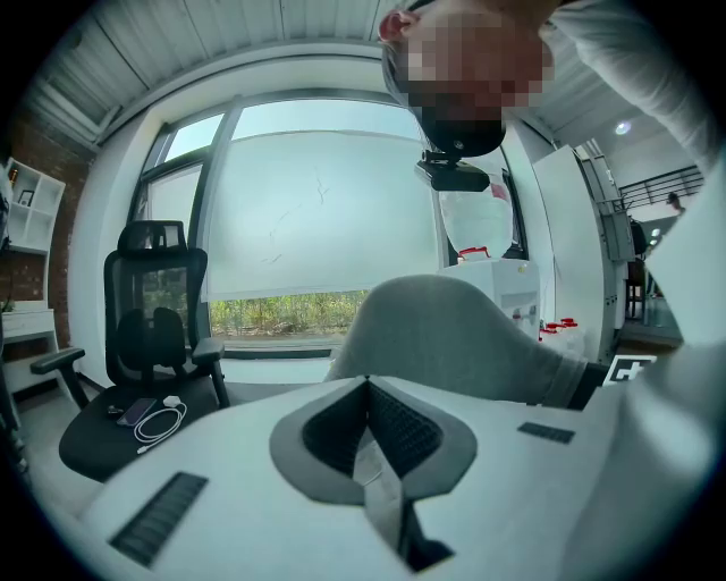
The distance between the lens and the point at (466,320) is 12 inches.
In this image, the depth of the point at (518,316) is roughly 16 inches.
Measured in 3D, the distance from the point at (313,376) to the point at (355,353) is 28 inches.
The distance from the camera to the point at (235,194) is 36 inches.
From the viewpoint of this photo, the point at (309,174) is 39 inches away.
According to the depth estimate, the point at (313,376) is 32 inches from the camera.
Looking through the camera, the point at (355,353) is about 10 inches away.
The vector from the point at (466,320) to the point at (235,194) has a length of 57 inches.
